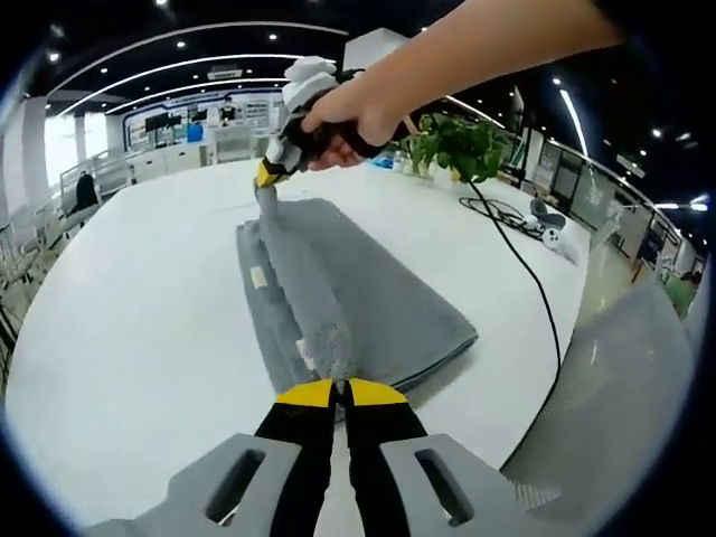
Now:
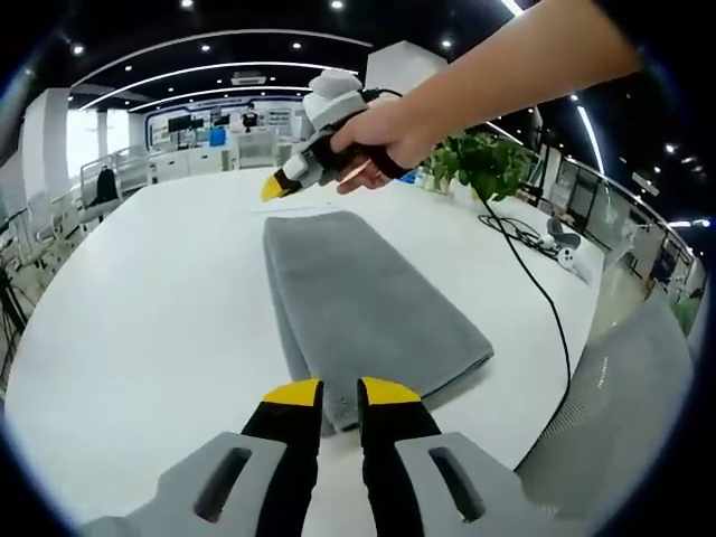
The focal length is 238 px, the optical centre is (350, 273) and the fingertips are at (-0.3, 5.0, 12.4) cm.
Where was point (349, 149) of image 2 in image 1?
[320, 129]
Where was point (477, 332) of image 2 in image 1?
[460, 316]
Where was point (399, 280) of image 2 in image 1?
[378, 268]
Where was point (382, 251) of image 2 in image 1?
[358, 239]
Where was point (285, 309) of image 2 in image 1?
[261, 306]
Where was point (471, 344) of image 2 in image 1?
[455, 328]
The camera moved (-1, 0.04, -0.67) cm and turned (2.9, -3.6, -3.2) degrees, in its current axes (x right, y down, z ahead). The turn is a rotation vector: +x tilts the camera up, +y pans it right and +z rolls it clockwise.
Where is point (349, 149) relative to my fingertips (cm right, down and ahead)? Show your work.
Same point in image 1: (320, 129)
Lens distortion: too large to triangulate
Depth by eye ≈ 25.5 cm
Right of the camera ≈ 0.0 cm
Down from the camera ≈ -14.7 cm
From the fingertips = (right, down, depth) - fingertips = (0.0, -14.7, 25.5) - (-0.3, 5.0, 12.4) = (0.3, -19.7, 13.1) cm
Between the fingers? no
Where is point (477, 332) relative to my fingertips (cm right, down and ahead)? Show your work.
Same point in image 1: (460, 316)
Lens distortion: too large to triangulate
Depth by eye ≈ 21.3 cm
Right of the camera ≈ 13.0 cm
Down from the camera ≈ 6.1 cm
From the fingertips = (right, down, depth) - fingertips = (13.0, 6.1, 21.3) - (-0.3, 5.0, 12.4) = (13.3, 1.1, 8.9) cm
Between the fingers? no
